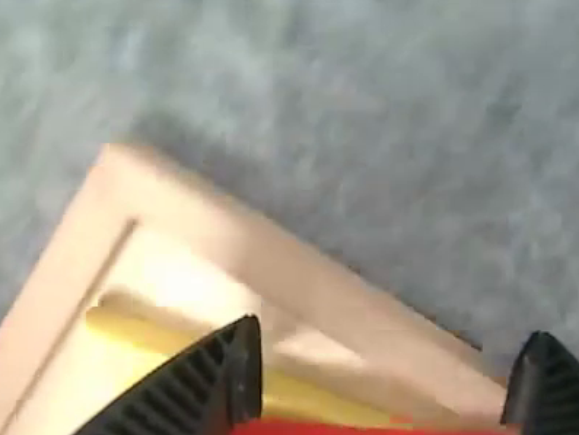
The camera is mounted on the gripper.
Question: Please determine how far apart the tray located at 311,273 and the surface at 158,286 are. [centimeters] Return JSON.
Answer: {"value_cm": 3.0}

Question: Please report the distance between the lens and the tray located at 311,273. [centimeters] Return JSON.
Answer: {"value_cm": 11.2}

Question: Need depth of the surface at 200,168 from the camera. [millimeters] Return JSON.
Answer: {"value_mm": 117}

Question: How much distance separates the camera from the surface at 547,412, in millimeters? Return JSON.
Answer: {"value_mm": 96}

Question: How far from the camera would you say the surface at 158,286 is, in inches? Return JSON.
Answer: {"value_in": 4.8}

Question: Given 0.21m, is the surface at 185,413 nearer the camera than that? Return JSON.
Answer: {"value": true}

